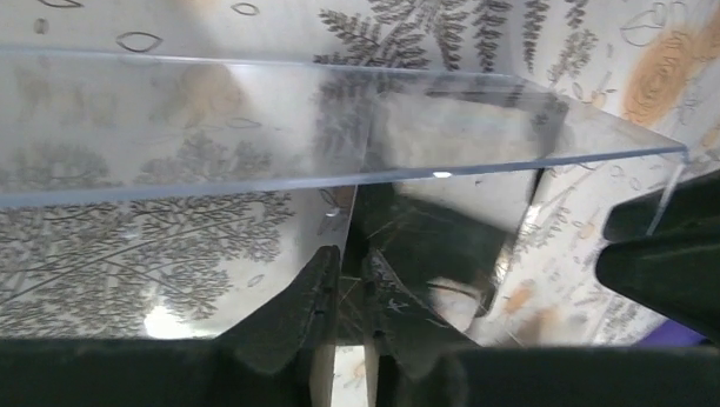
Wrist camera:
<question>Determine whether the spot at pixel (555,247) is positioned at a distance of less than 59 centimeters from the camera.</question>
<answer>Yes.</answer>
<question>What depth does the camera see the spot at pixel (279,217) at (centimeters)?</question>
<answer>Its depth is about 15.6 centimeters.</answer>
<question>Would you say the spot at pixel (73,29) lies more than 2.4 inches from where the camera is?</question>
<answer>Yes.</answer>
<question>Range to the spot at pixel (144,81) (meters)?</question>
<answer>Estimated at 0.116 meters.</answer>
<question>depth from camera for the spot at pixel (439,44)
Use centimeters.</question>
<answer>Around 15.2 centimeters.</answer>
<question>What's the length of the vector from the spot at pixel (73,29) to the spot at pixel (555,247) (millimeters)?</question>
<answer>Approximately 221 millimeters.</answer>
